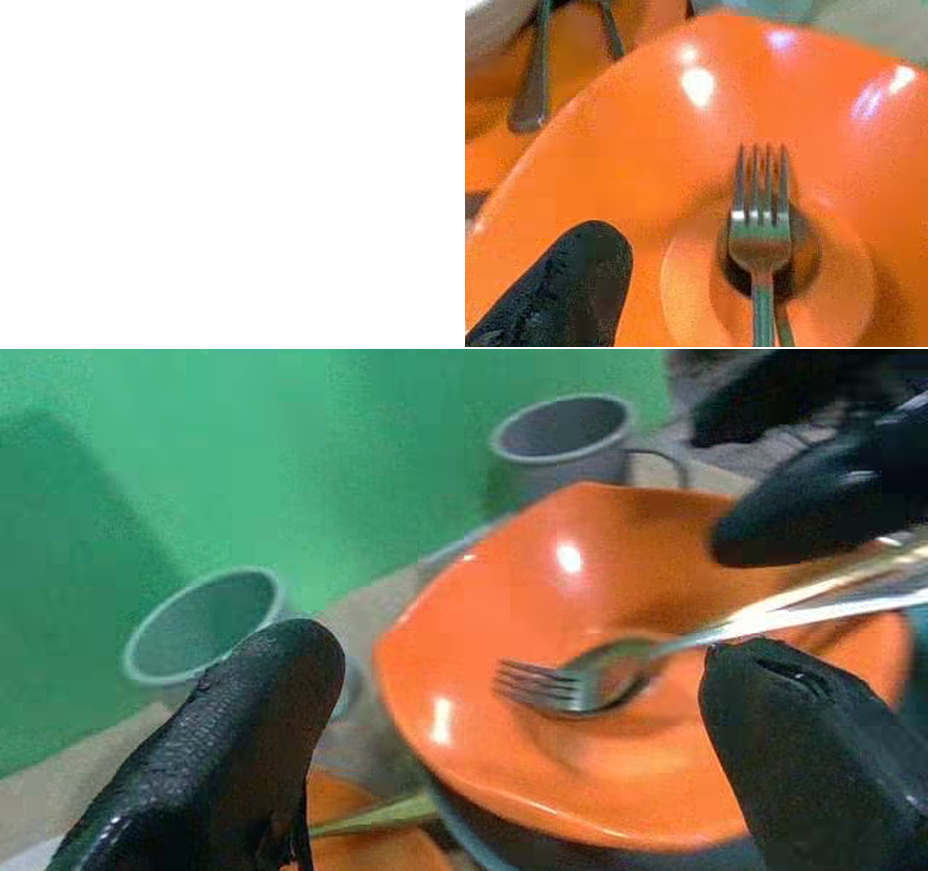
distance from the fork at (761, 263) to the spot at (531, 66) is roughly seventeen centimetres
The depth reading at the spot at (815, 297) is nineteen centimetres.
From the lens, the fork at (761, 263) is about nineteen centimetres away.
